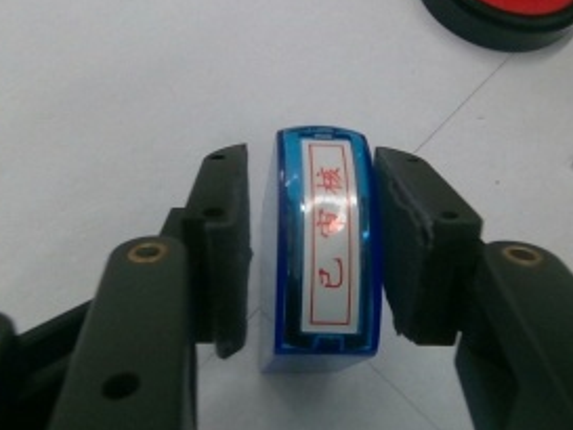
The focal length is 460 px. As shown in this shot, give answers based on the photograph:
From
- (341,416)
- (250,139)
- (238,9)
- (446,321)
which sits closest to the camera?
(446,321)

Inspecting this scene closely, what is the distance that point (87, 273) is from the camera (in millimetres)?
133

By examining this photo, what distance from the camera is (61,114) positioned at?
5.99 inches

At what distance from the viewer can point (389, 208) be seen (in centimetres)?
9.6

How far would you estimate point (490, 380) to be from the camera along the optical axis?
72mm

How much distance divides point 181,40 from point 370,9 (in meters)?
0.074

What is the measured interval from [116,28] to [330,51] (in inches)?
3.11

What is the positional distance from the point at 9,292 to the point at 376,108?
0.432 feet

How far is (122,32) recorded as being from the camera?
0.546ft

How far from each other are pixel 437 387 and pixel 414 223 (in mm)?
69

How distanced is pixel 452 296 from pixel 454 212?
15mm

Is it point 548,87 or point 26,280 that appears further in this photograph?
point 548,87

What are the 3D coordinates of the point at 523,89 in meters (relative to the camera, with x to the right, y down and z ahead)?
(0.089, -0.047, 0.172)

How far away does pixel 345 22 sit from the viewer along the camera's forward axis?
0.581 ft

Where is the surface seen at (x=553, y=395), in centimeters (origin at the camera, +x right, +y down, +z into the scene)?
(3.1, 2.1, 5.2)

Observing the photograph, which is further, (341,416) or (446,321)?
(341,416)

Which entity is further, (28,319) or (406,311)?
(28,319)

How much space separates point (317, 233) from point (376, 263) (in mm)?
14

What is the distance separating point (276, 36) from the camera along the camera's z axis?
17.1 cm

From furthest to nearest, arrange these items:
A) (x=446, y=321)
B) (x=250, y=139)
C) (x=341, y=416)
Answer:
(x=250, y=139), (x=341, y=416), (x=446, y=321)

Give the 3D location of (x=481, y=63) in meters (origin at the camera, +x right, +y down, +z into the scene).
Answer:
(0.074, -0.057, 0.175)

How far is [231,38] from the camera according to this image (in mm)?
169

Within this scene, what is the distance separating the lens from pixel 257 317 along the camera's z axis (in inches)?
5.25
